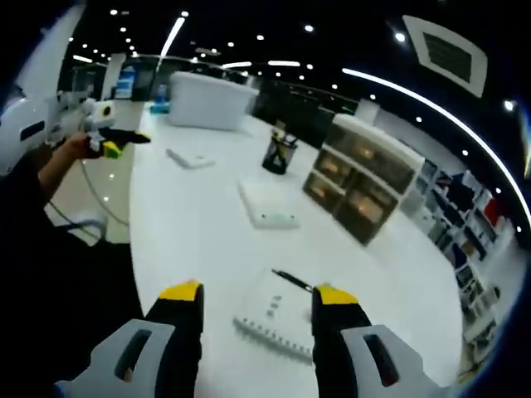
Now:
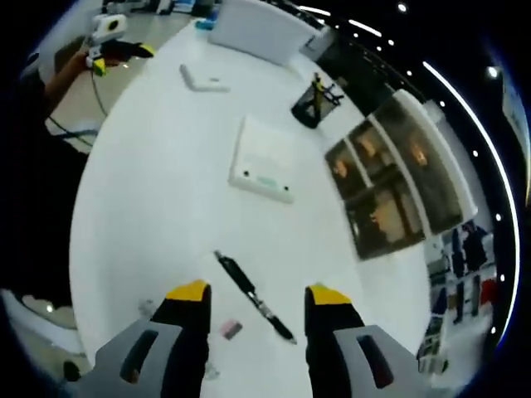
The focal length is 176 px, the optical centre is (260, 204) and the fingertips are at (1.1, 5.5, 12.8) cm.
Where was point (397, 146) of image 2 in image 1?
[349, 155]
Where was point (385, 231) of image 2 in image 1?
[369, 218]
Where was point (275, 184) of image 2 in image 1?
[284, 217]
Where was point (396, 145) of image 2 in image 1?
[348, 155]
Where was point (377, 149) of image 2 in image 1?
[337, 166]
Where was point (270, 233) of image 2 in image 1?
[296, 249]
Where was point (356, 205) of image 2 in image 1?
[341, 211]
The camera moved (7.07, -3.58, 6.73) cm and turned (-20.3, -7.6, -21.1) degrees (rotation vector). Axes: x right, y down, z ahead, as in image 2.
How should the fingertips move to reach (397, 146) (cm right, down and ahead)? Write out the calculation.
Same point in image 1: (349, 155)
Lens distortion: too large to triangulate
Estimated depth ≈ 19.8 cm
Right of the camera ≈ 20.9 cm
Down from the camera ≈ -9.0 cm
Offset = (right, down, depth) − fingertips = (20.9, -9.0, 19.8) − (1.1, 5.5, 12.8) = (19.8, -14.5, 7.0) cm
Between the fingers? no
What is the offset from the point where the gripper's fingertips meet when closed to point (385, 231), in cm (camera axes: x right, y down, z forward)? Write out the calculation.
Same point in image 1: (369, 218)
Lens distortion: too large to triangulate
Estimated depth ≈ 22.2 cm
Right of the camera ≈ 19.5 cm
Down from the camera ≈ 4.2 cm
Offset = (right, down, depth) − fingertips = (19.5, 4.2, 22.2) − (1.1, 5.5, 12.8) = (18.4, -1.3, 9.4) cm
Between the fingers? no
